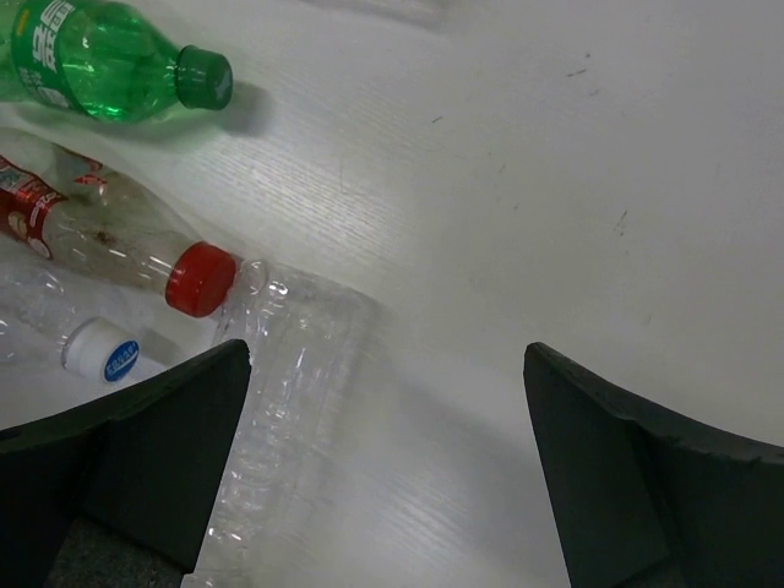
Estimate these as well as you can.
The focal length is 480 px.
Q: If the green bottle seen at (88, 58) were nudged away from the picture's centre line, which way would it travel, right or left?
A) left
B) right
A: A
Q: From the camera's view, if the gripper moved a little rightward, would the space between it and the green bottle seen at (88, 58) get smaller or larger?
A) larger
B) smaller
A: A
